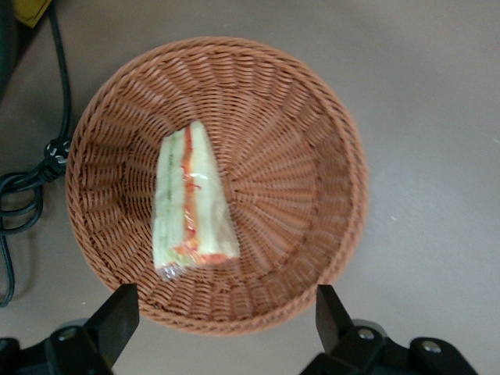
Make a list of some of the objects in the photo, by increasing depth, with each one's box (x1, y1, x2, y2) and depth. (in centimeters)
wrapped sandwich: [152, 121, 239, 280], 23.5 cm
brown wicker basket: [66, 38, 368, 335], 32.6 cm

